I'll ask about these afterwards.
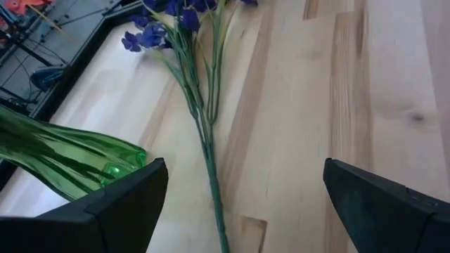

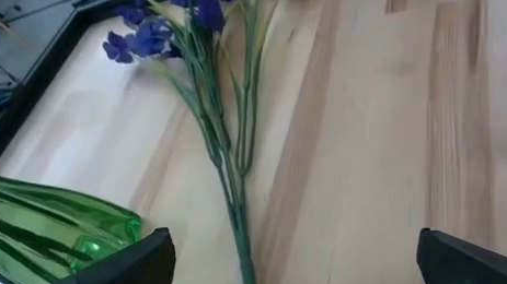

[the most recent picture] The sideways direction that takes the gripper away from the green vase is right.
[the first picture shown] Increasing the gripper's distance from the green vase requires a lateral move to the right.
